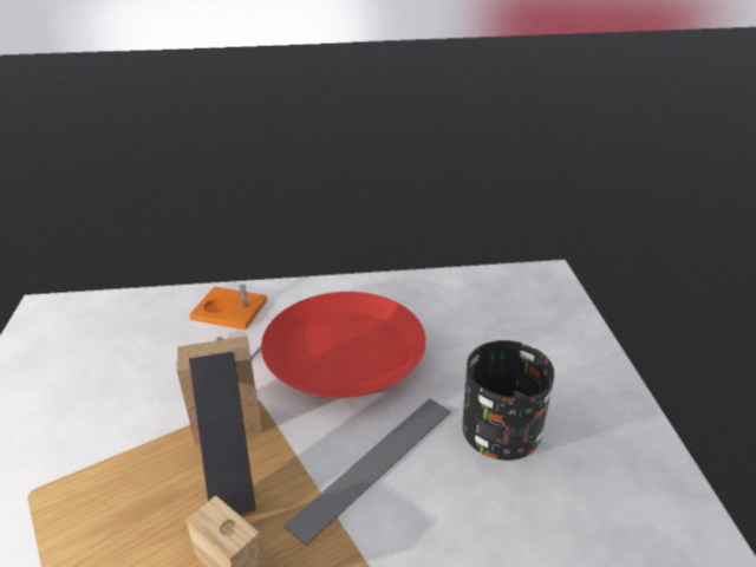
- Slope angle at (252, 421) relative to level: 90°
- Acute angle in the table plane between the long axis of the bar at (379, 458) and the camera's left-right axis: 48°
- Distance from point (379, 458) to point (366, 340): 206 mm
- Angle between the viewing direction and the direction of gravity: 56°
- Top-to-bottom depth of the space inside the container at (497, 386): 96 mm
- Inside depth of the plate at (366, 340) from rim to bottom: 22 mm
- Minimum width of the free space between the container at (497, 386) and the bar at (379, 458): 18 mm
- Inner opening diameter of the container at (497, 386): 93 mm
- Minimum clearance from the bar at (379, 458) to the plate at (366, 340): 39 mm
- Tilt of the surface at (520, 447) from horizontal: 89°
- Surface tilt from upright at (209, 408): 41°
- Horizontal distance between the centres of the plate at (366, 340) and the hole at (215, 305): 222 mm
